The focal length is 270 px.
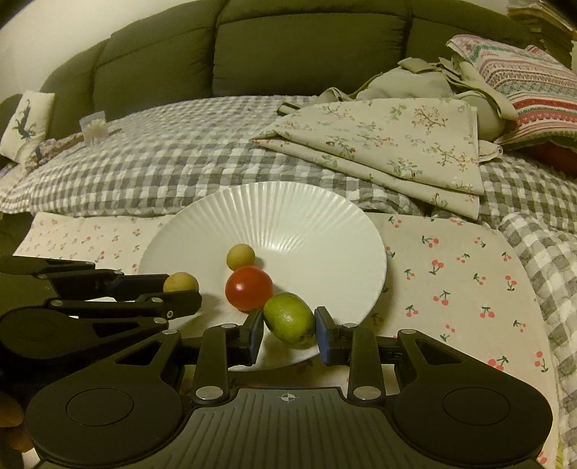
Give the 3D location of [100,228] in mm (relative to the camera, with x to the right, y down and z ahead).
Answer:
(-289, -32, 336)

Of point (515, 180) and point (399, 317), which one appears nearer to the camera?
point (399, 317)

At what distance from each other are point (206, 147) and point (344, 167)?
0.660ft

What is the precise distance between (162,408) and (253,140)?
33.8cm

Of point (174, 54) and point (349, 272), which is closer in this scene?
point (349, 272)

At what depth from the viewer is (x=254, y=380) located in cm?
17.8

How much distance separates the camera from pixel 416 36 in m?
0.51

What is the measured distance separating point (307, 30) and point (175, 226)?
2.246 ft

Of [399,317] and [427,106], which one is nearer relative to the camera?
[399,317]

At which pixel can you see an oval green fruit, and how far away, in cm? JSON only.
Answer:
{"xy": [289, 319], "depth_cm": 13.0}

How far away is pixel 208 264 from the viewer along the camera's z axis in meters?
0.25

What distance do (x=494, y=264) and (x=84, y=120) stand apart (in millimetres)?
823

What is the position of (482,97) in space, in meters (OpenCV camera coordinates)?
(0.311, -0.245, 0.297)

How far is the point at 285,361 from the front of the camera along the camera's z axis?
5.44 inches

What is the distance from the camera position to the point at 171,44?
64.9 centimetres

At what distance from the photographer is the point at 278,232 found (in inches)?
10.87

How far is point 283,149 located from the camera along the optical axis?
1.061ft

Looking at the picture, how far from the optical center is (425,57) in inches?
21.02
